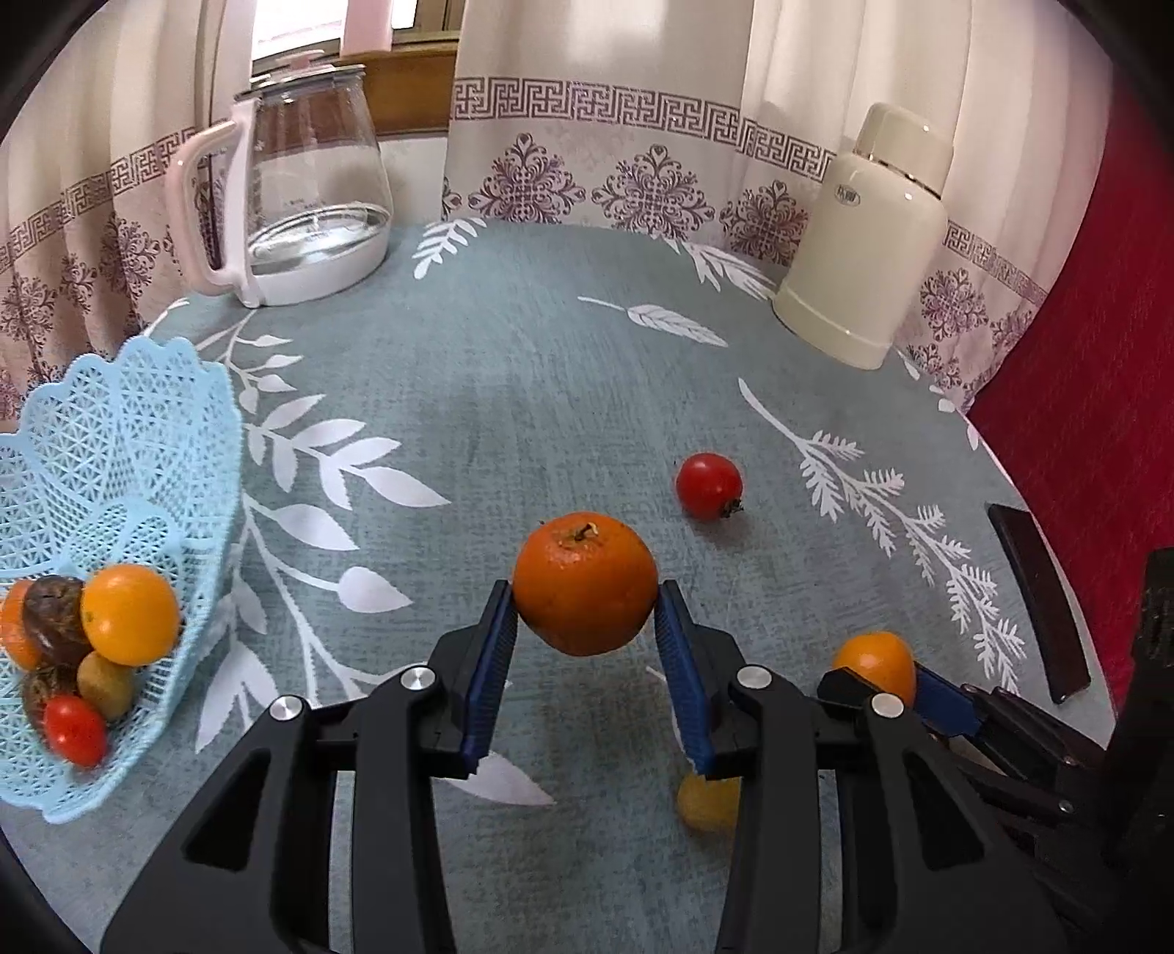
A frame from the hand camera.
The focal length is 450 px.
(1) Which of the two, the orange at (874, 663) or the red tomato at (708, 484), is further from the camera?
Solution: red tomato
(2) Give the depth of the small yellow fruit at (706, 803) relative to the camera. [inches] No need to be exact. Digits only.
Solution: 4
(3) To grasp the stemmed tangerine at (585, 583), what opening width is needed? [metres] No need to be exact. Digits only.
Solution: 0.04
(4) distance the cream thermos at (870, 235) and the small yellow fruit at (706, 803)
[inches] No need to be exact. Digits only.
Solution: 15
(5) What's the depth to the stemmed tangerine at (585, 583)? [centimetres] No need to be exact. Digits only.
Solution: 11
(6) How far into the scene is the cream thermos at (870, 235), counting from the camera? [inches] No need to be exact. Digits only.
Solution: 11
